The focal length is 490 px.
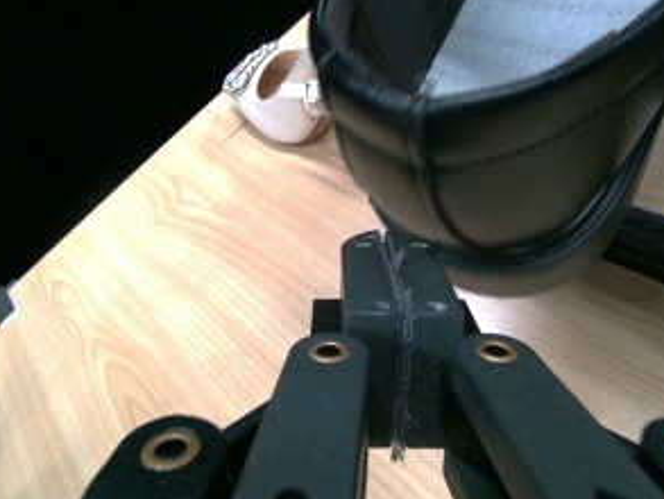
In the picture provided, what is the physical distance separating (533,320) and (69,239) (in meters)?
0.405

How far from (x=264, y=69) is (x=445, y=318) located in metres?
0.371

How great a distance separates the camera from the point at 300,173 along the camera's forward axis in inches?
14.76

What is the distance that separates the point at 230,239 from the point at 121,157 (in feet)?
2.725

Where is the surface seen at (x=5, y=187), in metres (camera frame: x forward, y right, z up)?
(0.957, -0.628, 0.120)

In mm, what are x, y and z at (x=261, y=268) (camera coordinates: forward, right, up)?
(335, -47, -13)

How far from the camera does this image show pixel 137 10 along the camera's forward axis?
973 mm

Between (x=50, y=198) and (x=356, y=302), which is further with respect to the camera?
(x=50, y=198)

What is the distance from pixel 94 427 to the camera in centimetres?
31.5

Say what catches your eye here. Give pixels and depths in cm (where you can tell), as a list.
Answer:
- black shoe [497, 146]
- pale heeled sandal [284, 96]: 35.5 cm

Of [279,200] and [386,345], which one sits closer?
[386,345]

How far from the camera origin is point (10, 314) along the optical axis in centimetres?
42.3

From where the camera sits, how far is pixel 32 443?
32.9 cm

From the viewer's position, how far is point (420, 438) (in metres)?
0.083

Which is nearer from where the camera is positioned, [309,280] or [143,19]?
[309,280]

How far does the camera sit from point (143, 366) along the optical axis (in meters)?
0.327

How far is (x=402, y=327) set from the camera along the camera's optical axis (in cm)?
8.0

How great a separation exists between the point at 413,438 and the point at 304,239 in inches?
10.07
